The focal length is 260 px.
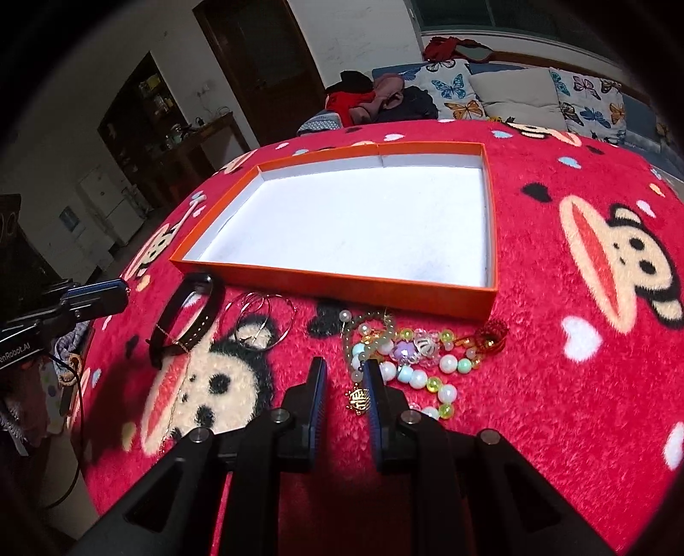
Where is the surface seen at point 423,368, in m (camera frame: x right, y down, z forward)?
(0.043, 0.039, 0.133)

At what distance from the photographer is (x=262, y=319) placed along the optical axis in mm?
188

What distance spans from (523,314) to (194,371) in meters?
0.234

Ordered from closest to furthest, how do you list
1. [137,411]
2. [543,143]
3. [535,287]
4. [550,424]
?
[550,424]
[535,287]
[137,411]
[543,143]

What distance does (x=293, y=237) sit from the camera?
0.781 feet

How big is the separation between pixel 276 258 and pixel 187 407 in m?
0.146

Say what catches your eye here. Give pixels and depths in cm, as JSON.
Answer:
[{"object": "gold charm", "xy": [358, 400], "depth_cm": 13.2}, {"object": "red knot charm", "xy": [491, 338], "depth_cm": 12.3}]

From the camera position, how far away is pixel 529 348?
0.390 feet

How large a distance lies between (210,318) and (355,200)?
0.172m

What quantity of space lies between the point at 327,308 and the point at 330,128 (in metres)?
1.260

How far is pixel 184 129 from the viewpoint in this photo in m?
1.844

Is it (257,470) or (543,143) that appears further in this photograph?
(543,143)

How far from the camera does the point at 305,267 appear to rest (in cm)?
20.8

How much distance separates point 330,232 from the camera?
8.87 inches

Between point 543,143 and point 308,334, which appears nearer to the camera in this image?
point 308,334

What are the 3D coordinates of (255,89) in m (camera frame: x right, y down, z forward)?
(-0.825, -1.945, 1.814)

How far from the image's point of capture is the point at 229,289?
0.223 m

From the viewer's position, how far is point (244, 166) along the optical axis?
48.1 centimetres
